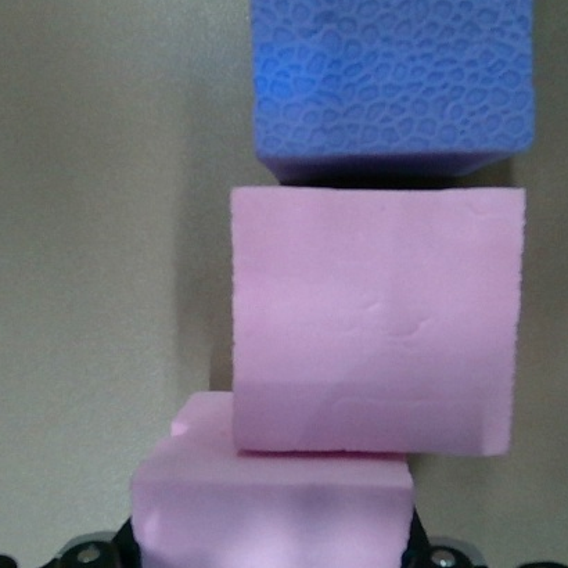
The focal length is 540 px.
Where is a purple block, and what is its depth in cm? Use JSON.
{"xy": [394, 72], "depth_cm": 11.0}
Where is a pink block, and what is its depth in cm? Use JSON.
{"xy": [268, 547], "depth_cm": 11.7}
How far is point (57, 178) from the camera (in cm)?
17.3
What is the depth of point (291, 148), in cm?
11.3
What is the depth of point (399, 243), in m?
0.12
